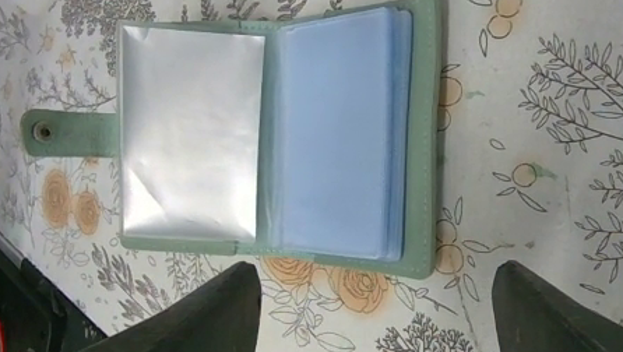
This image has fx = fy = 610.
i need the depth for the point at 240,338
(Unit: cm)
Answer:
I'd say 13.0 cm.
Can you measure the point at 354,327 to the point at 57,42 in cm?
Answer:
That's roughly 29.0 cm.
how far the point at 254,4 from the point at 130,221
(Unit: cm)
Answer:
Estimated: 11.3 cm.
What distance is the point at 254,4 from the camera at in cm?
Answer:
It's about 28.8 cm away.
